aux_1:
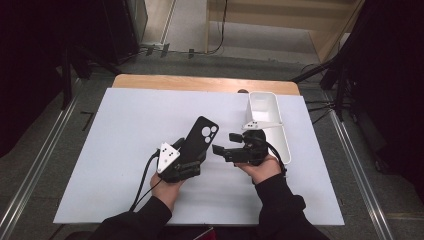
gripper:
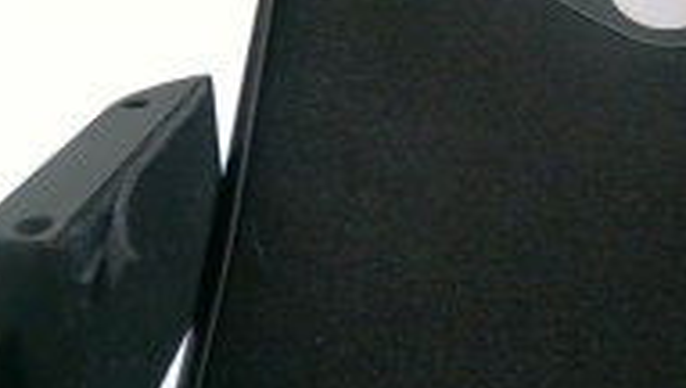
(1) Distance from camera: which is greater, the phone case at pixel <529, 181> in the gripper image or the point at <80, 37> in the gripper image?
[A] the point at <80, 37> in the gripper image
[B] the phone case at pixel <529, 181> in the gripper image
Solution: A
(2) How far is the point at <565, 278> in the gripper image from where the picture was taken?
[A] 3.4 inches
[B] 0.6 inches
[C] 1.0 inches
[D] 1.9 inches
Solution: A
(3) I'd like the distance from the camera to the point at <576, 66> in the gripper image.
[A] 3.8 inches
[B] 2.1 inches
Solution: A
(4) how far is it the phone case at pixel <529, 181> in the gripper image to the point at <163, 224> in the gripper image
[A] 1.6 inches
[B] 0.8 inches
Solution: A
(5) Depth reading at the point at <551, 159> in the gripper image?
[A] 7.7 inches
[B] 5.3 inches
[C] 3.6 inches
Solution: C
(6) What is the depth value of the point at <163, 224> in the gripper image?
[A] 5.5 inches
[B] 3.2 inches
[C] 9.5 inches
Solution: B
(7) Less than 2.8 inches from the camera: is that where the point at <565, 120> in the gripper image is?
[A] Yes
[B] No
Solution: B
